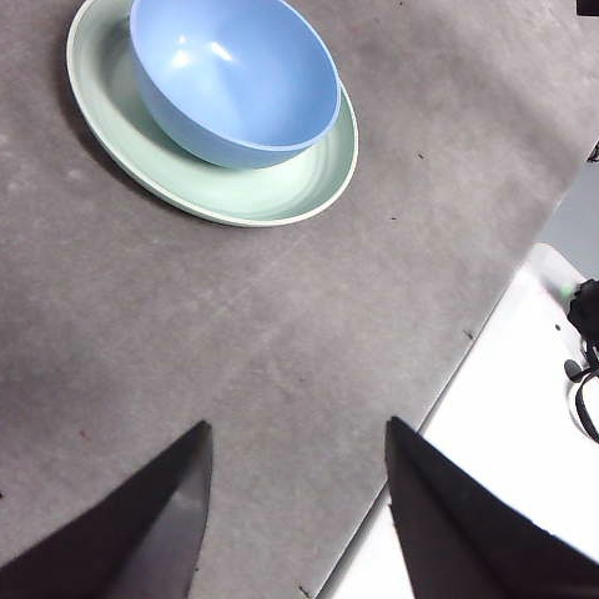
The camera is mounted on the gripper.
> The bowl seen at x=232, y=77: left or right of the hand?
Left.
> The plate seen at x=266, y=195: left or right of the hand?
Left.
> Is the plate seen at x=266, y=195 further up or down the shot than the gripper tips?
Up.
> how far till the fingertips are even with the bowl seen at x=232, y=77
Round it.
13 inches.
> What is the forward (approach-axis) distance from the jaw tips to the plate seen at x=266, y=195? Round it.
11 inches.
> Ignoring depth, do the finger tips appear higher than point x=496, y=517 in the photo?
Yes.
